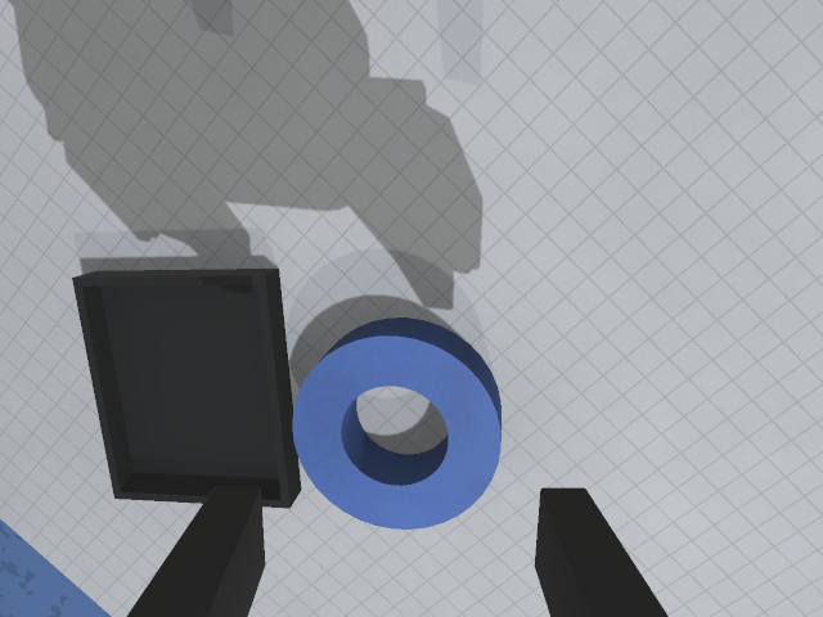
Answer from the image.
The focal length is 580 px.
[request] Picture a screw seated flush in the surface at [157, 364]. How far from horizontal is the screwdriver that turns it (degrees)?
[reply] around 90°
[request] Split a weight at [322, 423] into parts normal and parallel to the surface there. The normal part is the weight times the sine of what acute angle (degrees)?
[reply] around 90°
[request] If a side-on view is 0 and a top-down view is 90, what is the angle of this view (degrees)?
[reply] around 73°
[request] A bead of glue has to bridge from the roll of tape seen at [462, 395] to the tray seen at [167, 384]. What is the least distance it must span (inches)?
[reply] around 0.3 in
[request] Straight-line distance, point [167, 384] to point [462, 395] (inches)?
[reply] around 4.0 in
